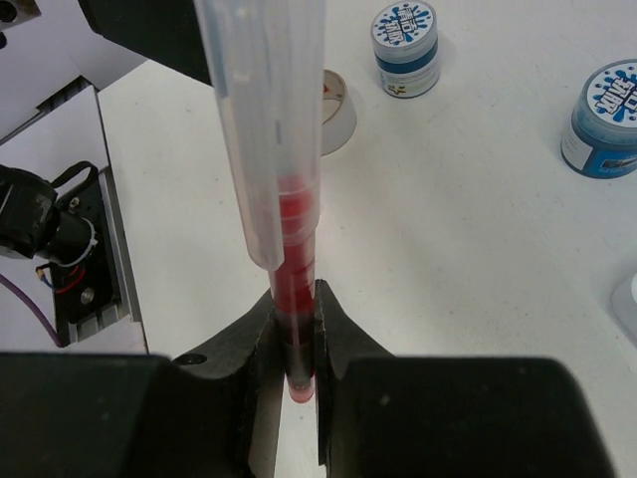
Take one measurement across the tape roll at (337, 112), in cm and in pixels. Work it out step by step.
True size ≈ 7.5 cm
Edge pixels: (338, 148), (341, 75)
Apparent size = √((341 − 338)² + (148 − 75)²) = 73 px
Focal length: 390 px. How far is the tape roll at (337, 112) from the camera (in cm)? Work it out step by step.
Depth = focal length × true size ÷ apparent size = 390 × 7.5 ÷ 73 = 40.1 cm
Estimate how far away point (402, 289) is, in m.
0.355
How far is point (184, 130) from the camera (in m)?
0.526
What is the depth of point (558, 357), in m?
0.297
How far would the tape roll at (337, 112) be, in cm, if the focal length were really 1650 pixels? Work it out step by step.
Depth = focal length × true size ÷ apparent size = 1650 × 7.5 ÷ 73 = 169.5 cm
